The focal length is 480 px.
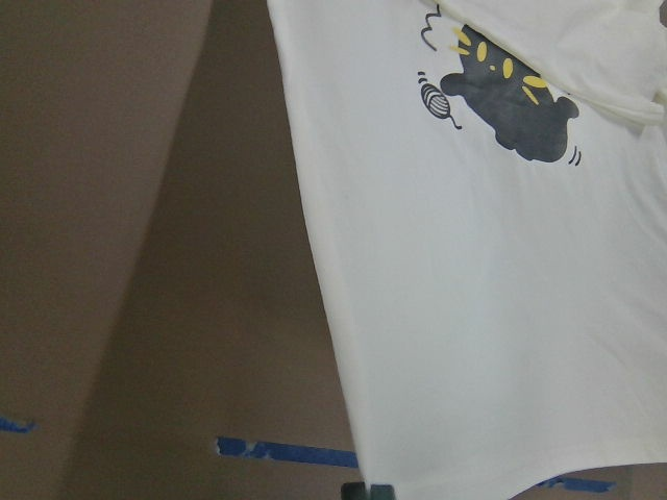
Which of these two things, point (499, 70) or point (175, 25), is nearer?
point (175, 25)

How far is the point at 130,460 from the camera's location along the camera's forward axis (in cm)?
26.7

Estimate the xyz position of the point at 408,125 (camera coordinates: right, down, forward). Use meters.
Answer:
(0.050, -0.086, 0.329)

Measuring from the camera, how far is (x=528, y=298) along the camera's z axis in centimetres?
35.8

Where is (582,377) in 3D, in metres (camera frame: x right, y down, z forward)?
(0.190, 0.096, 0.370)

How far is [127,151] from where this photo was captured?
0.282 m

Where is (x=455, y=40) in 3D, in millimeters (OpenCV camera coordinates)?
(95, -166, 379)

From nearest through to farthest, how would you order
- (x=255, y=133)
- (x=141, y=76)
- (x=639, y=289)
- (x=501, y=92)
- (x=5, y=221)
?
(x=5, y=221), (x=141, y=76), (x=255, y=133), (x=501, y=92), (x=639, y=289)

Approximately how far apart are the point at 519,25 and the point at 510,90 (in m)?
0.080

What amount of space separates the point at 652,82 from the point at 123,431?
0.574 meters

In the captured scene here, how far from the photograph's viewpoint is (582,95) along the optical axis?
1.489ft

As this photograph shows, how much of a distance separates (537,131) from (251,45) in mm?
236

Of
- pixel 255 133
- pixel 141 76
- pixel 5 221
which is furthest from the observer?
pixel 255 133

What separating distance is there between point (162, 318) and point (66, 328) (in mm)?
49

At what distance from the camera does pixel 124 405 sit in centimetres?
26.8

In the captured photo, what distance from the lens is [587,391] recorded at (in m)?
0.370

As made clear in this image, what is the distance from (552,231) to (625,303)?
99 millimetres

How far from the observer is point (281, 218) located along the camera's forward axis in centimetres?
31.9

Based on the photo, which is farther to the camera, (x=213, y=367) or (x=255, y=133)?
(x=255, y=133)

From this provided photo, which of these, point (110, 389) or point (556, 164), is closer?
point (110, 389)

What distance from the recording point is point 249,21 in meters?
0.325

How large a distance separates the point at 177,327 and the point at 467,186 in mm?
216

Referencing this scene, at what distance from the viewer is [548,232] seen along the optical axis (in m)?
0.383
